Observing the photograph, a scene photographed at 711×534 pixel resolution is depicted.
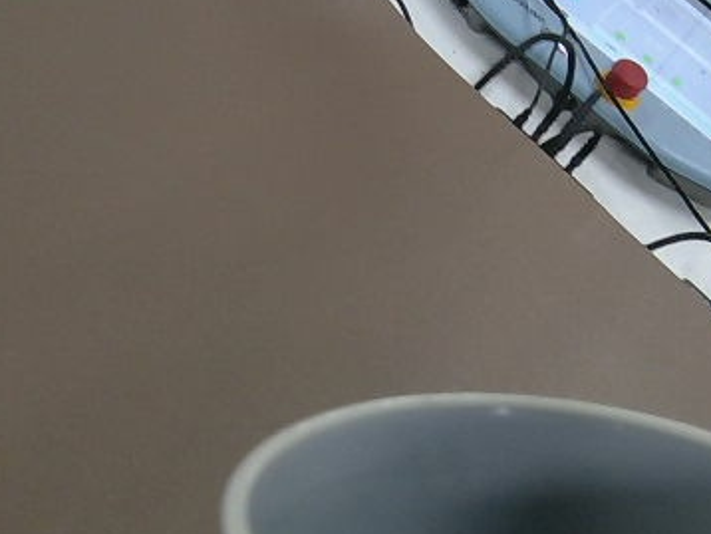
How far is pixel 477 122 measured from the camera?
48.5 cm

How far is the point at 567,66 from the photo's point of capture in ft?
2.165

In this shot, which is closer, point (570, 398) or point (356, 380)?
point (356, 380)

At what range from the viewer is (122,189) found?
387mm

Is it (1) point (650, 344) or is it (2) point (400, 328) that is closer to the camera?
(2) point (400, 328)

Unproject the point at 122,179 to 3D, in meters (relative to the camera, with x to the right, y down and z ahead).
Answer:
(-0.096, -0.036, 0.389)

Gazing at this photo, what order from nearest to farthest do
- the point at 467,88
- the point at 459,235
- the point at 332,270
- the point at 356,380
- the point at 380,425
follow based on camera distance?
the point at 380,425, the point at 356,380, the point at 332,270, the point at 459,235, the point at 467,88

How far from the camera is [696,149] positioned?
0.664 meters

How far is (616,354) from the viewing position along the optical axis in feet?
1.423

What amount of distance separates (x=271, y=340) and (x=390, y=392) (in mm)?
53

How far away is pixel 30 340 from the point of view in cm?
33.9

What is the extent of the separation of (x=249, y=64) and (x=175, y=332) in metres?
0.152

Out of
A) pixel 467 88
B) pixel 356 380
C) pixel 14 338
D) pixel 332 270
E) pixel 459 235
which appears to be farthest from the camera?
pixel 467 88

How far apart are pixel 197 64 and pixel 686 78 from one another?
437 mm

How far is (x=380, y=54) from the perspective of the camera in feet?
1.591

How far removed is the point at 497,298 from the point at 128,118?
183mm

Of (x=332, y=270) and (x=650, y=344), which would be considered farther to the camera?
(x=650, y=344)

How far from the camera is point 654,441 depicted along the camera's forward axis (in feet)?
0.501

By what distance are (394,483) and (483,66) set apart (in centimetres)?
56.4

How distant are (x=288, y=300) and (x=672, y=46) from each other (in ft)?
1.590

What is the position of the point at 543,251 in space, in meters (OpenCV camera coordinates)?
(0.093, -0.008, 0.453)

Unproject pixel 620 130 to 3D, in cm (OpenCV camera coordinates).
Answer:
(18.9, -9.8, 64.9)

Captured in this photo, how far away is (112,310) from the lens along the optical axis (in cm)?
35.6
